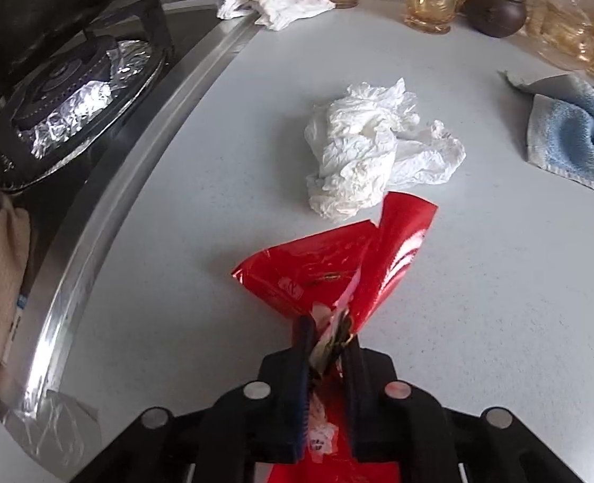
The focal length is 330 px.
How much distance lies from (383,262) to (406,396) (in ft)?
0.14

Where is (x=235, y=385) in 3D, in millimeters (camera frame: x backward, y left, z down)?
(-126, 27, 60)

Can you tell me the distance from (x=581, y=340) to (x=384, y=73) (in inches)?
8.62

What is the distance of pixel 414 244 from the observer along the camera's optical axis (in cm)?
10.0

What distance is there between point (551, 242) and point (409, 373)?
11.1 centimetres

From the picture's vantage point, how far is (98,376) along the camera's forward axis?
0.428 feet

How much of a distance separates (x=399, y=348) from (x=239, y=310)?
7.1 cm

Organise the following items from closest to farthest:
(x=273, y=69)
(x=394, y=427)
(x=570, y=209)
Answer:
1. (x=394, y=427)
2. (x=570, y=209)
3. (x=273, y=69)

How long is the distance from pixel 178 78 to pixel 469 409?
28.5 cm

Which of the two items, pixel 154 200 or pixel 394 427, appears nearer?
pixel 394 427

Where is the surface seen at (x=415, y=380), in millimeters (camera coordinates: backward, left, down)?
(-119, -48, 57)

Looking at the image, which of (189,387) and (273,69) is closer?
(189,387)

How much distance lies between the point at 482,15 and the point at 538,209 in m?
0.23

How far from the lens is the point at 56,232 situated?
0.17 m

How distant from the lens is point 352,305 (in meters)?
0.10

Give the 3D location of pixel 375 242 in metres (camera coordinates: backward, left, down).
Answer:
(-0.104, -0.025, 0.000)

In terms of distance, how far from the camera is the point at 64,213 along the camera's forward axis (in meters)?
0.17

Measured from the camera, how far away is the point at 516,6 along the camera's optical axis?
20.8 centimetres

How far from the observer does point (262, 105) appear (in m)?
0.21

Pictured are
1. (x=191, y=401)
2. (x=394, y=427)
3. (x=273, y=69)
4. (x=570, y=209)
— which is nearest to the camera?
(x=394, y=427)

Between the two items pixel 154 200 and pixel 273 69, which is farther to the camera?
pixel 273 69

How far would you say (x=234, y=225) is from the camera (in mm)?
162

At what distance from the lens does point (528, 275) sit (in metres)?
0.13
